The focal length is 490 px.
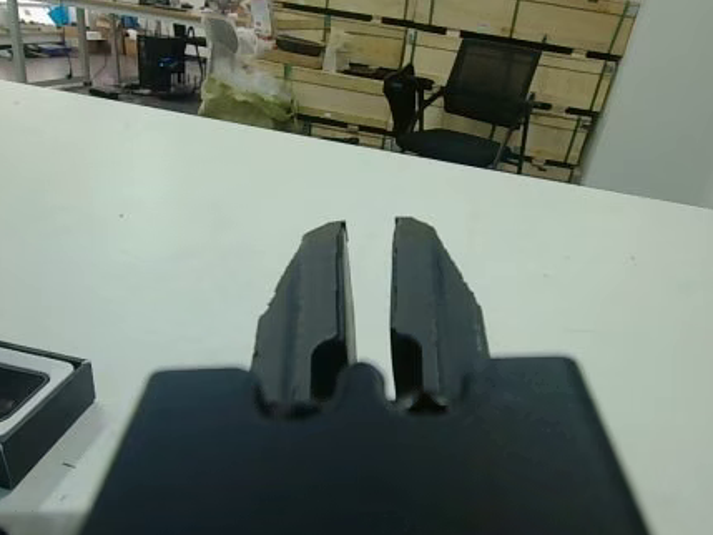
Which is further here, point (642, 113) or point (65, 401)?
point (642, 113)

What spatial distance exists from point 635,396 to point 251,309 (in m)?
0.226

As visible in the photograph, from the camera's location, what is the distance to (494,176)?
25.80 inches

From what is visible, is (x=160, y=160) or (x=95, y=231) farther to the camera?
(x=160, y=160)

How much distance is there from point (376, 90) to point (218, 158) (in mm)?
2508

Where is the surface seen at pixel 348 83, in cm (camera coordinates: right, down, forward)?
(-4.9, -109.7, 291.5)

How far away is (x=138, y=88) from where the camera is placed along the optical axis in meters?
3.651

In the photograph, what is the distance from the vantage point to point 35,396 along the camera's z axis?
0.190 m

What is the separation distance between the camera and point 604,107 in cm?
269.1

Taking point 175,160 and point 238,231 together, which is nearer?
point 238,231

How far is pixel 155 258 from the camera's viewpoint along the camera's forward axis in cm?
34.4

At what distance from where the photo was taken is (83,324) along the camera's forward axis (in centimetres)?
26.7

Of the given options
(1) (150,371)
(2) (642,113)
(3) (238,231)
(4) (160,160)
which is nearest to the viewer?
(1) (150,371)

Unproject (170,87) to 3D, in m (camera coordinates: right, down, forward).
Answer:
(-1.364, -1.324, 3.632)

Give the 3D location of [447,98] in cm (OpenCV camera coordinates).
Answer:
(49.0, -90.4, 259.8)

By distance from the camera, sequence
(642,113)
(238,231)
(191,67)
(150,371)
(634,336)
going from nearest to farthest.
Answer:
(150,371)
(634,336)
(238,231)
(642,113)
(191,67)

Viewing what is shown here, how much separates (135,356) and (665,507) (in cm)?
25.0

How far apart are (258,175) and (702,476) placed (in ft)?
1.490

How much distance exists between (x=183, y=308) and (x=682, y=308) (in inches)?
14.52

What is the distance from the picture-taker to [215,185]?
0.490 meters

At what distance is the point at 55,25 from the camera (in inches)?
144.77

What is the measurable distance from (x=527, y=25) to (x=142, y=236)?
289.0cm

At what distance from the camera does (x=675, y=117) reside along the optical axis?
2.377 meters
